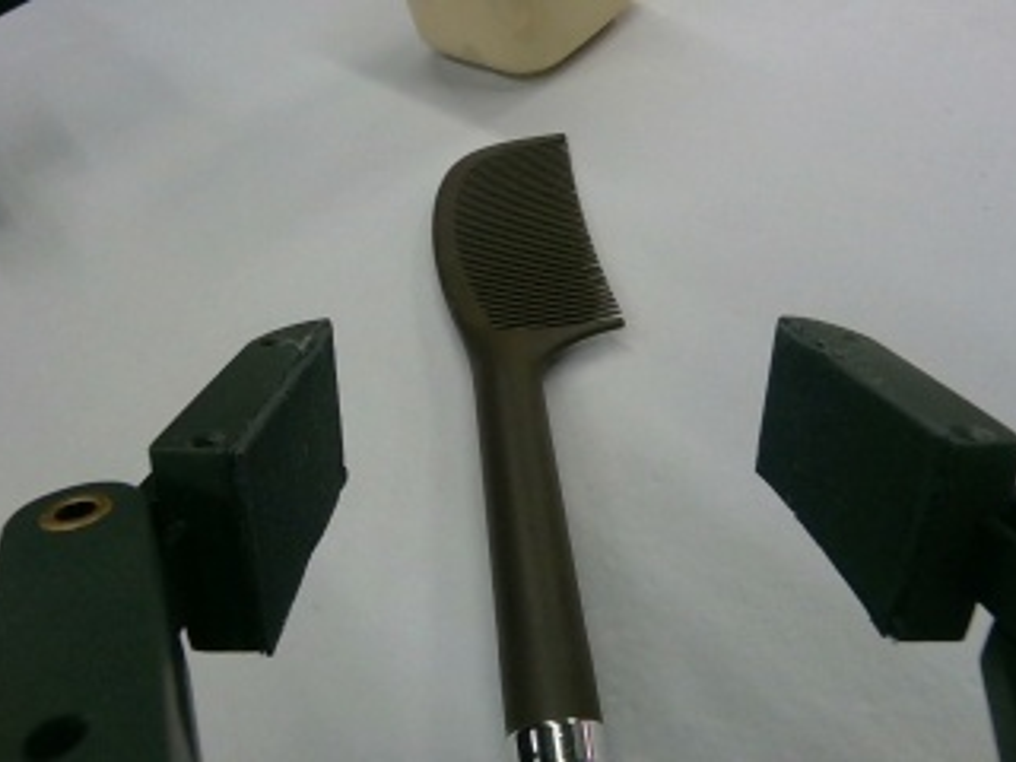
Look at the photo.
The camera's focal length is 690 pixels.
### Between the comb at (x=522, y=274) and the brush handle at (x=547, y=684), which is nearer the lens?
the brush handle

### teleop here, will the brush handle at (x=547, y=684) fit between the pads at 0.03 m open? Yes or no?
yes

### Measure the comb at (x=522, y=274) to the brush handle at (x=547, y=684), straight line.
12.4 cm

